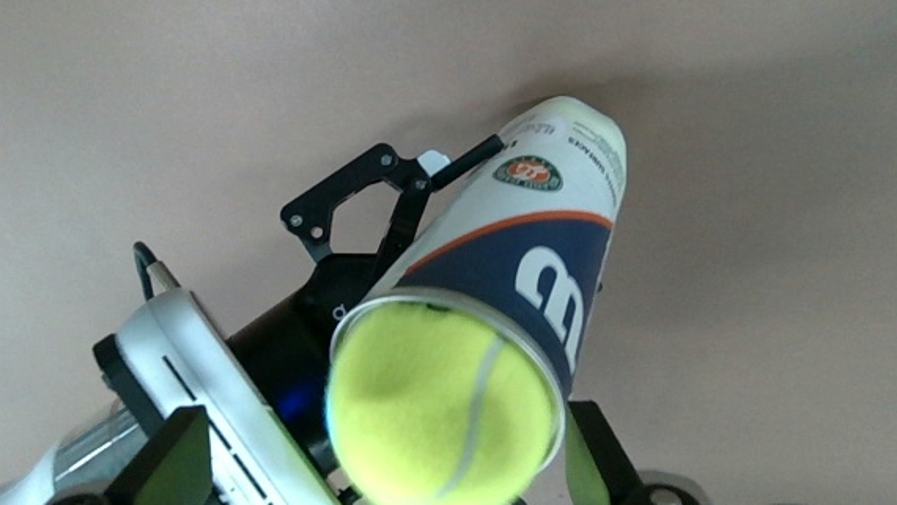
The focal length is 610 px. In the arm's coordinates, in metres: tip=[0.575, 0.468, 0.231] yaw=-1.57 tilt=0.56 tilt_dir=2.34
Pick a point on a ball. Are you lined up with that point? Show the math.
Ball: pixel (441, 417)
Going straight down, the gripper lands at: (395, 403)
Offset right in the picture ~ 0.012 m
Offset up in the picture ~ -0.003 m
Picture right, in the arm's axes = (cos(yaw), sin(yaw)) = (cos(-1.57), sin(-1.57)) = (0.001, -1.000)
Picture up, in the arm's axes = (-sin(yaw), cos(yaw)) = (1.000, 0.001)
Move = offset right * picture right + offset up * picture up = 0.012 * (0.001, -1.000) + (-0.003) * (1.000, 0.001) = (-0.003, -0.012) m
Target = tip + move = (0.575, 0.468) + (-0.003, -0.012) = (0.572, 0.456) m
Length of the move = sqrt((-0.003)**2 + (-0.012)**2) = 0.012 m
Lined up (within 0.02 m)? 0.012 < 0.02, so yes
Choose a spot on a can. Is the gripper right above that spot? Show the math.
Can: pixel (527, 261)
Going straight down, the gripper lands at: (395, 403)
Offset right in the picture ~ 0.020 m
Offset up in the picture ~ 0.017 m
Picture right, in the arm's axes = (cos(yaw), sin(yaw)) = (cos(-1.57), sin(-1.57)) = (0.001, -1.000)
Picture up, in the arm's axes = (-sin(yaw), cos(yaw)) = (1.000, 0.001)
Move = offset right * picture right + offset up * picture up = 0.020 * (0.001, -1.000) + 0.017 * (1.000, 0.001) = (0.017, -0.020) m
Target = tip + move = (0.575, 0.468) + (0.017, -0.020) = (0.592, 0.448) m
Length of the move = sqrt(0.017**2 + (-0.020)**2) = 0.026 m
Lined up (within 0.02 m)? 0.026 >= 0.02, so no
